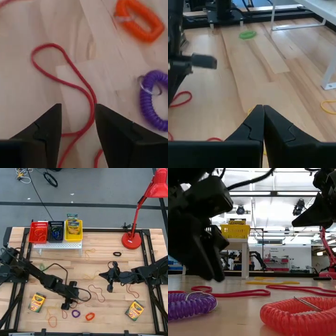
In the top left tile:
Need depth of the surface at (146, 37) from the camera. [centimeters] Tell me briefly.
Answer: The distance between the lens and the surface at (146, 37) is 16.7cm.
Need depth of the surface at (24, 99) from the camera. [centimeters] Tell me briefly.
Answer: The distance between the lens and the surface at (24, 99) is 12.1cm.
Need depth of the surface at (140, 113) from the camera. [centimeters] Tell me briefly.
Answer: The distance between the lens and the surface at (140, 113) is 14.1cm.
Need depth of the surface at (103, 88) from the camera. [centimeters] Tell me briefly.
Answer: The distance between the lens and the surface at (103, 88) is 14.1cm.
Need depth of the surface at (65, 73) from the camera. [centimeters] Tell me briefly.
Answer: The distance between the lens and the surface at (65, 73) is 13.7cm.
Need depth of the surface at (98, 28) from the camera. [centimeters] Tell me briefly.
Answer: The distance between the lens and the surface at (98, 28) is 16.3cm.
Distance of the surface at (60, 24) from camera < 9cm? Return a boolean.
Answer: false
